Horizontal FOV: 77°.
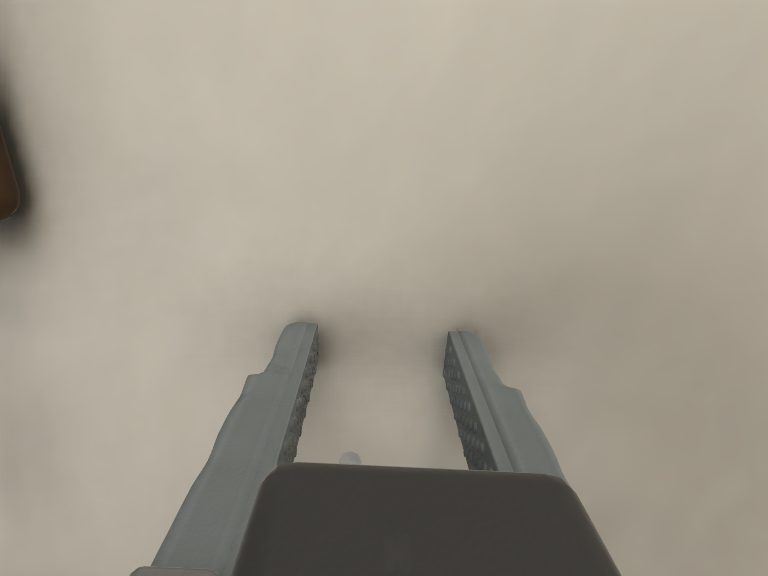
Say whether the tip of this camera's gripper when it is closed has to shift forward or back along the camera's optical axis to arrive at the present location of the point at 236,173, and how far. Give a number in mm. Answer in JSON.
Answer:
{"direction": "back", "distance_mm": 20}

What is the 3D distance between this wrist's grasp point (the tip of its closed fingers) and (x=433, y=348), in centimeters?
1.8

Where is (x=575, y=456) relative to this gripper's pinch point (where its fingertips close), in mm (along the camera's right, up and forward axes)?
(73, -43, 16)

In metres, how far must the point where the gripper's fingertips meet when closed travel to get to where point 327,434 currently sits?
0.04

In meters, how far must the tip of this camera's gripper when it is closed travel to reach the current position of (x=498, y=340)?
0.04

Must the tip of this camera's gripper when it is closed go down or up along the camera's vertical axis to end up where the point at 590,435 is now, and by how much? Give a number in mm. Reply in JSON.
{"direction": "down", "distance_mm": 34}

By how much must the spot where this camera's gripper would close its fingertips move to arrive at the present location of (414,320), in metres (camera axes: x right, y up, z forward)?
(0.011, 0.010, -0.003)

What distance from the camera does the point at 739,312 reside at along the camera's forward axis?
0.545ft

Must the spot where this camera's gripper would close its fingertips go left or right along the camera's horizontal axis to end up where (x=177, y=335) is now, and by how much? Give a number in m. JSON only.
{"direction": "left", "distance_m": 0.069}

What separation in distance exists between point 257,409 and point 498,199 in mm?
95

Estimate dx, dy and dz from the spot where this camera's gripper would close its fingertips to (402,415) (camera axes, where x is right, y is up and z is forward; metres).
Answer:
(0.008, -0.025, 0.009)

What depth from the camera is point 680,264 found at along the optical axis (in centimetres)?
16.0

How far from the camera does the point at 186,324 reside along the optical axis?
163 millimetres

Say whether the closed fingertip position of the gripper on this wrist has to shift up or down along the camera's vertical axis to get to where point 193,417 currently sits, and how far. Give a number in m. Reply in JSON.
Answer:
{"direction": "down", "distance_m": 0.026}

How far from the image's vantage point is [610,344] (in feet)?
0.55

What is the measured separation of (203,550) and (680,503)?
19.2 centimetres

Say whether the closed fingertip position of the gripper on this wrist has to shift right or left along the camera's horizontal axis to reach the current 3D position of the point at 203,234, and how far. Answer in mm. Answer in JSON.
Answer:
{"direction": "left", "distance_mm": 56}

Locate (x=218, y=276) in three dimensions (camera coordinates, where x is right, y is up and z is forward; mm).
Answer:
(-54, 4, 158)

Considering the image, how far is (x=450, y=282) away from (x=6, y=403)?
0.529ft

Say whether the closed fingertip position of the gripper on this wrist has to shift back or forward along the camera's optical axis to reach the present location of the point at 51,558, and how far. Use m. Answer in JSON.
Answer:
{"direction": "forward", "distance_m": 0.026}
